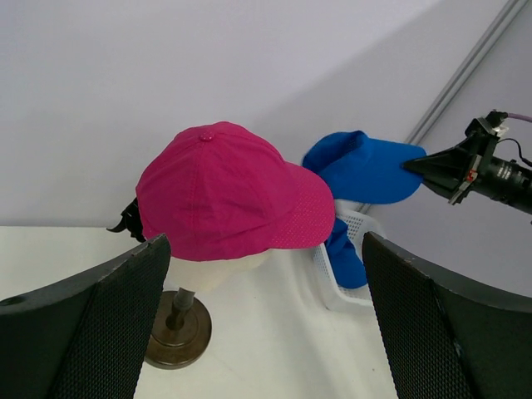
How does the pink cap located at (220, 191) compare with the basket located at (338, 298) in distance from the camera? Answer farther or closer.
closer

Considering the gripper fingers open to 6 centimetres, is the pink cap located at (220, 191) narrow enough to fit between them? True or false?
false

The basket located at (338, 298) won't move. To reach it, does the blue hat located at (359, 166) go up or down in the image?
down

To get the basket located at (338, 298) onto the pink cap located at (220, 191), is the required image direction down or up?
up

